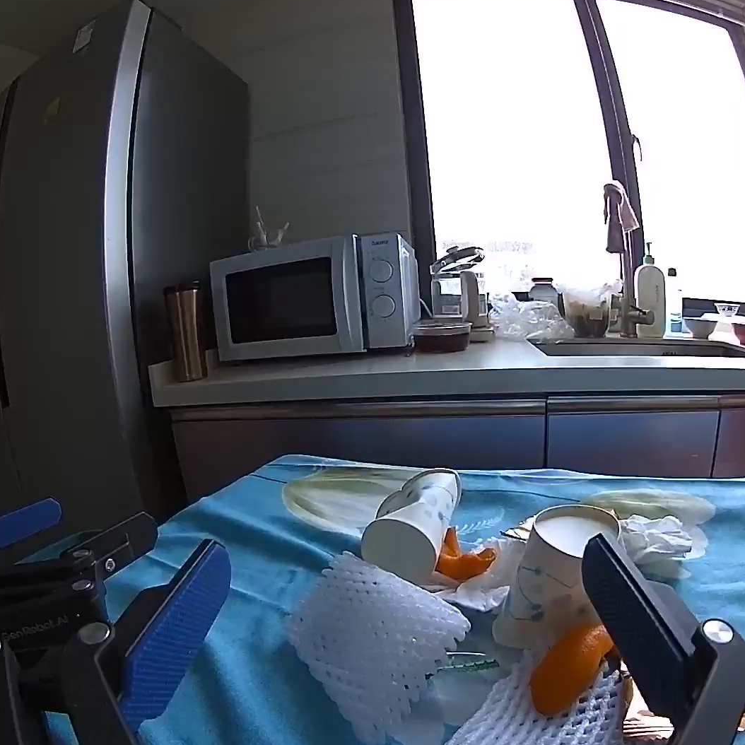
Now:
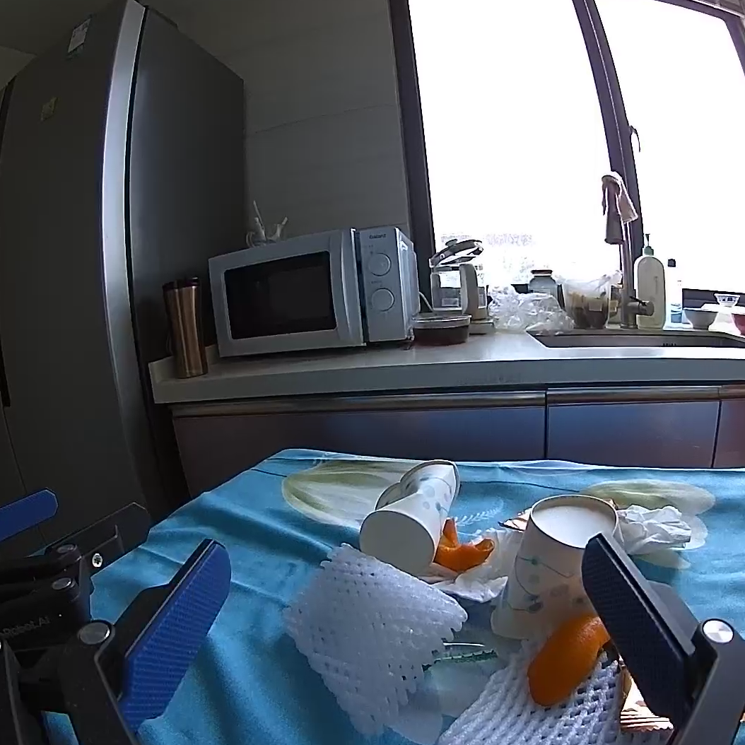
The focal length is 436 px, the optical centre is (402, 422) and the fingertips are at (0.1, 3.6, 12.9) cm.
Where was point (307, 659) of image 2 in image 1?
[309, 667]
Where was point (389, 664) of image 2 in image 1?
[391, 673]
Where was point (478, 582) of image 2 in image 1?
[480, 591]
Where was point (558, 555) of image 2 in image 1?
[561, 565]
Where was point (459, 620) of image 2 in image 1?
[463, 629]
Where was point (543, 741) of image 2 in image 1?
out of view
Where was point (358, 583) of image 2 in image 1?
[360, 592]
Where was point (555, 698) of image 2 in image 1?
[558, 708]
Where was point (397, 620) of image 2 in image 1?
[400, 629]
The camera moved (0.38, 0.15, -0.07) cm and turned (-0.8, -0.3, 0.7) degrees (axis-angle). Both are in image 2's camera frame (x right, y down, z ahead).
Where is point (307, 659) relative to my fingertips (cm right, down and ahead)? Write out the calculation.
Same point in image 1: (309, 667)
Lens distortion: too large to triangulate
Estimated depth ≈ 22.6 cm
Right of the camera ≈ -5.6 cm
Down from the camera ≈ 14.0 cm
Offset = (right, down, depth) − fingertips = (-5.6, 14.0, 22.6) − (0.1, 3.6, 12.9) = (-5.7, 10.4, 9.7) cm
Between the fingers? no
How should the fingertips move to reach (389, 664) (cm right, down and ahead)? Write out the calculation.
Same point in image 1: (391, 673)
Lens distortion: too large to triangulate
Estimated depth ≈ 19.2 cm
Right of the camera ≈ -0.7 cm
Down from the camera ≈ 12.0 cm
Offset = (right, down, depth) − fingertips = (-0.7, 12.0, 19.2) − (0.1, 3.6, 12.9) = (-0.8, 8.4, 6.3) cm
Between the fingers? no
